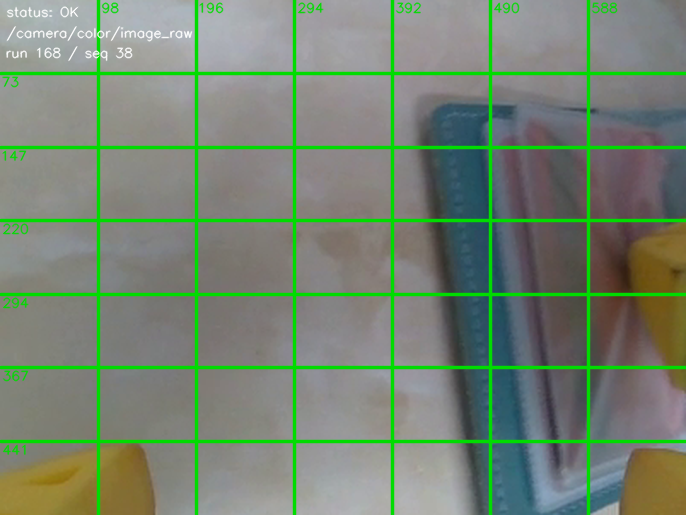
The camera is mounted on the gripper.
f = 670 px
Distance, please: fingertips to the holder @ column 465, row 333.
Approximately 0.065 m.
